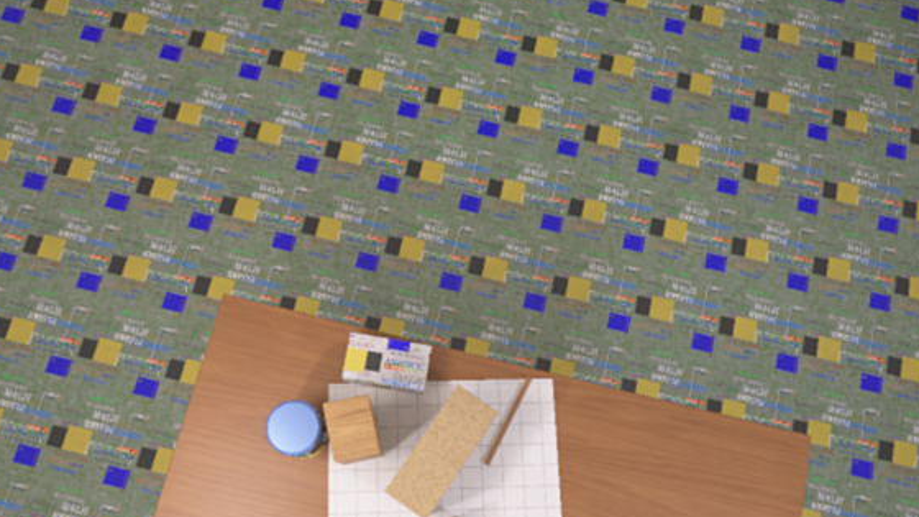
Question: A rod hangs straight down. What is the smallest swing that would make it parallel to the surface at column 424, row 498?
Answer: 90°

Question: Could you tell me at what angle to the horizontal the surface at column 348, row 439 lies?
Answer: 0°

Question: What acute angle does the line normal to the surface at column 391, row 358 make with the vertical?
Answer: 0°

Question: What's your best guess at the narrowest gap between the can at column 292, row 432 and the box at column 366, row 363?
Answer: 0.058 m

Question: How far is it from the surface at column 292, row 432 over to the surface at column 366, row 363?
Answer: 0.151 m

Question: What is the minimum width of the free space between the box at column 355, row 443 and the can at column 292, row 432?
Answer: 0.011 m

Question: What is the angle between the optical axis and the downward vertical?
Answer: 18°

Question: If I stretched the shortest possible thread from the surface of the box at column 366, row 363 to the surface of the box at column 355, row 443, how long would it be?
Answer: 0.029 m

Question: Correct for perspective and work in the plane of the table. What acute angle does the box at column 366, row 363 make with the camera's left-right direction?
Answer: 9°

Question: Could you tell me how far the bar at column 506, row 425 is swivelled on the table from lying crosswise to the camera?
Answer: 63°

